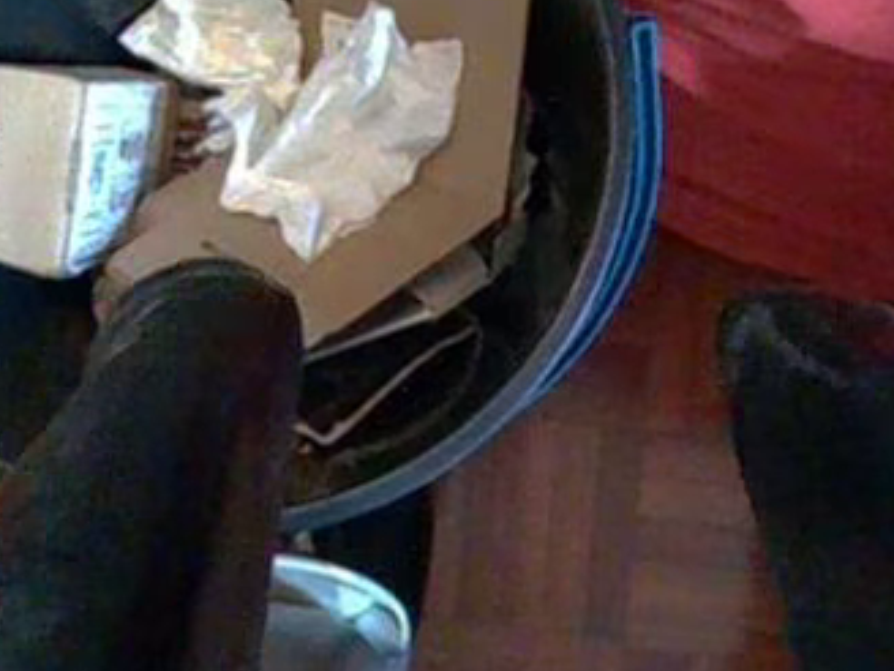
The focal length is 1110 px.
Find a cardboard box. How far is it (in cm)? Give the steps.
Location: (74, 135)
Opposite edges: (63, 275), (81, 69)
Apparent span = sqrt((81 - 63)**2 + (275 - 69)**2) = 207 px
Real span ~ 8.0 cm
Distance = focal length * real span / apparent span = 1110 * 8.0 / 207 = 42.9 cm
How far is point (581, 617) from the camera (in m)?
0.613
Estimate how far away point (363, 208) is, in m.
0.436
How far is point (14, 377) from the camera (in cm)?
40.2
